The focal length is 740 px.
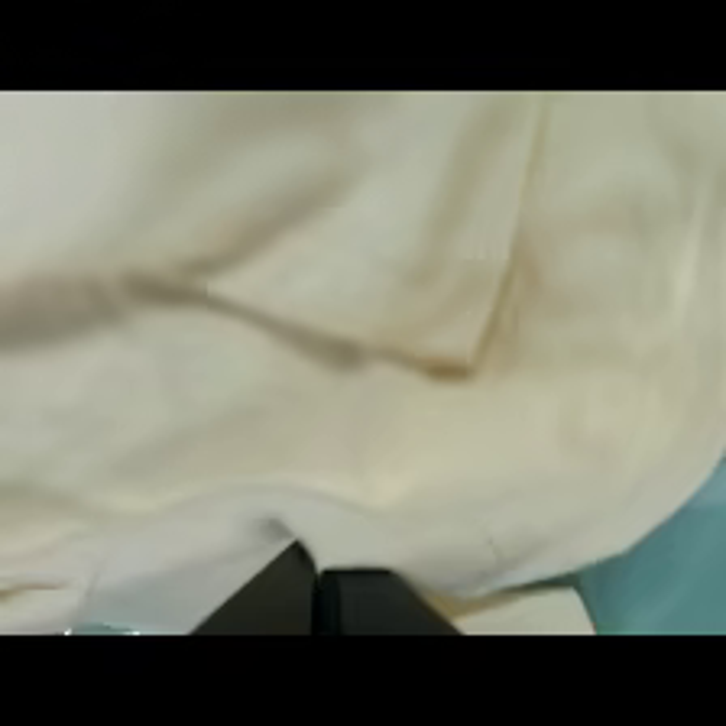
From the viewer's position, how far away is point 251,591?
0.150 m

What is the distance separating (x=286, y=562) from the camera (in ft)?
0.551

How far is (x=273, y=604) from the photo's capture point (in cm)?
14.4

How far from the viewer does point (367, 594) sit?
149 millimetres

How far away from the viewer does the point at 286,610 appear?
14.2cm
